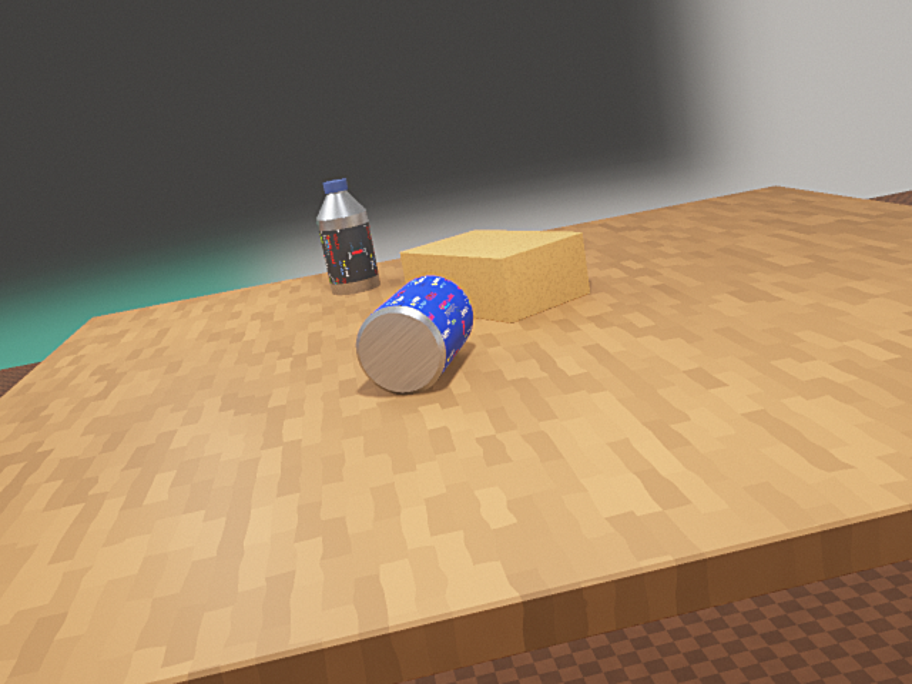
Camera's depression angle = 16 degrees
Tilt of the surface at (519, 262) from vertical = 0 degrees
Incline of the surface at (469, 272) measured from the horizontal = 90 degrees
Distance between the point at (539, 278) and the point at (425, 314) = 225 mm
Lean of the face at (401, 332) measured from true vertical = 0 degrees
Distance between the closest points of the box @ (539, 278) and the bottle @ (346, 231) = 150 mm
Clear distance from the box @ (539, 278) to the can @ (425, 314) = 81 mm
